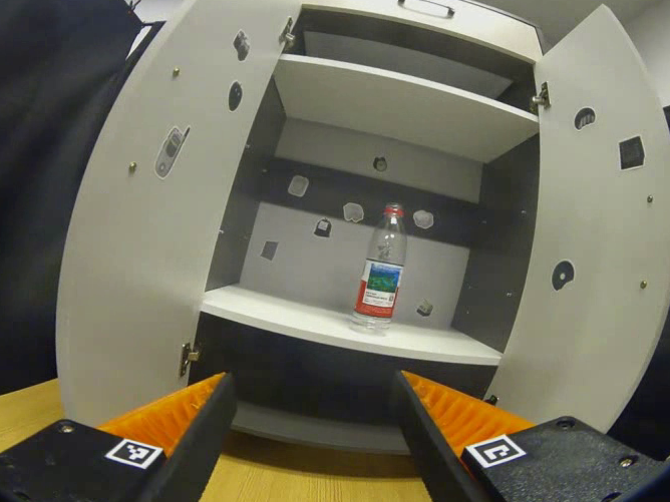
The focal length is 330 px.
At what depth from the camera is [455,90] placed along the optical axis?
44.5 centimetres

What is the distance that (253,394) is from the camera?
0.558 m

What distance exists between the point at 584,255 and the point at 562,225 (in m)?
0.073

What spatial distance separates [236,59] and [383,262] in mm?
375

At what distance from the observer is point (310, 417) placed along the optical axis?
52.6cm

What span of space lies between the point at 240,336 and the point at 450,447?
0.653 m

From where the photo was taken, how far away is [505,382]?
15.95 inches

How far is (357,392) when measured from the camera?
66.6 cm

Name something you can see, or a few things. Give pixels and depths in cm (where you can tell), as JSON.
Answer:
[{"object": "tabletop", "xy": [318, 497]}, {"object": "cabinet", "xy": [413, 107], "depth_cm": 52.6}]

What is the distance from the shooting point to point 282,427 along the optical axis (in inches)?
18.62

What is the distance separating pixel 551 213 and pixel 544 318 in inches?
6.85

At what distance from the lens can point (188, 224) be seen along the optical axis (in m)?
0.326

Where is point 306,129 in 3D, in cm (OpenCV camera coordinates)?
(-6.4, -31.9, 69.4)

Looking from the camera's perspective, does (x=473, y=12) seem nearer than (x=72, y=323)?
No

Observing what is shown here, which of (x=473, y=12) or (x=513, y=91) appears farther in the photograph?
(x=513, y=91)

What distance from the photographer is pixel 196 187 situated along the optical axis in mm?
318

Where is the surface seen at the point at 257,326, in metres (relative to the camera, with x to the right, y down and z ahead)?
(-0.109, 0.124, 0.440)

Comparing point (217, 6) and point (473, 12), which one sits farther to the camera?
point (473, 12)
